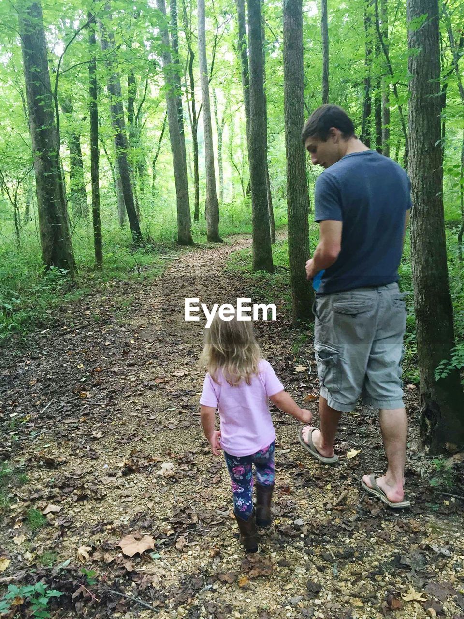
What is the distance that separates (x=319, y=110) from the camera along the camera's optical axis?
268 centimetres

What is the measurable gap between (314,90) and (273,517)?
11295mm

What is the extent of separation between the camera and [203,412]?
7.90 ft

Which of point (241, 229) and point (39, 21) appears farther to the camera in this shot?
point (241, 229)

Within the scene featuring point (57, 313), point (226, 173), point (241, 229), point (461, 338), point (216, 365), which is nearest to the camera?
point (216, 365)

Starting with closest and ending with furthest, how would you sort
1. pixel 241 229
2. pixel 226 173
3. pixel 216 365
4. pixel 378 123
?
pixel 216 365
pixel 378 123
pixel 241 229
pixel 226 173

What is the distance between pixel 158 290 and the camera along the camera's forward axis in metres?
9.79

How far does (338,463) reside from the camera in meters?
3.34

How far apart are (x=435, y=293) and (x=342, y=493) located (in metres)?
1.67

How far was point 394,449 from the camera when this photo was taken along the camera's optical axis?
263 centimetres

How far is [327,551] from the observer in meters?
2.51

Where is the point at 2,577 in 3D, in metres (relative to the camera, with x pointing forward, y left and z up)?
(2.46, 1.42, -1.65)

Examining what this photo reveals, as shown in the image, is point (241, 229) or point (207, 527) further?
point (241, 229)

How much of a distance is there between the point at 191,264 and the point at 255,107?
525cm

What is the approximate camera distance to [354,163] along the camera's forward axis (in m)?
2.50

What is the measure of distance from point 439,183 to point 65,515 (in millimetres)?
3803

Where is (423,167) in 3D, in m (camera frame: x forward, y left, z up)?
(3.02, -1.44, 1.07)

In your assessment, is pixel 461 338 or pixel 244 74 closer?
pixel 461 338

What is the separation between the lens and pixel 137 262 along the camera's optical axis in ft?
40.9

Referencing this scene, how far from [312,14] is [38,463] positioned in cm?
1672

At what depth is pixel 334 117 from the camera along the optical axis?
8.59 feet

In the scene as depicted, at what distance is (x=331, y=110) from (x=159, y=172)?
29.4 m

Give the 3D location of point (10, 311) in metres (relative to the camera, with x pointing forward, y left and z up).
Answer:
(7.49, 4.14, -0.03)
